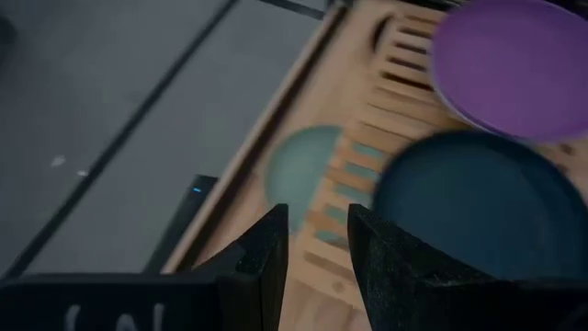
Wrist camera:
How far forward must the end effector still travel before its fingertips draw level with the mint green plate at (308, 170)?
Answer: Looks like 37.1 centimetres.
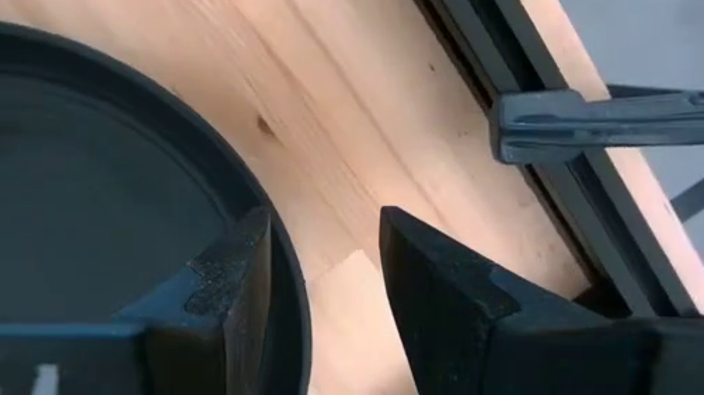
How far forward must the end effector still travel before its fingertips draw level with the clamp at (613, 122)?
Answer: Looks like 2.8 centimetres.
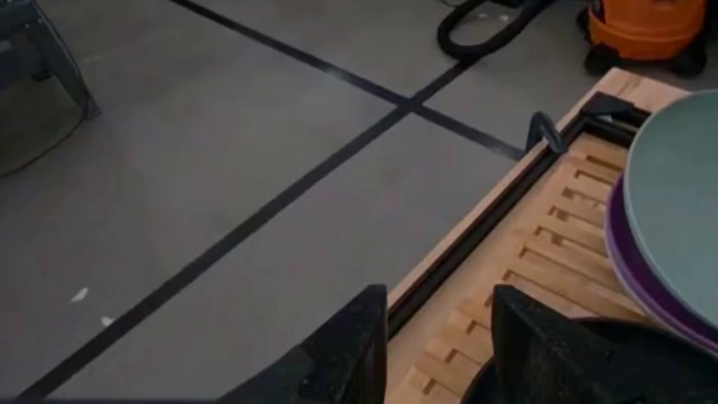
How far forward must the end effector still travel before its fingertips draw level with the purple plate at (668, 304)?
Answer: Looks like 18.7 centimetres.
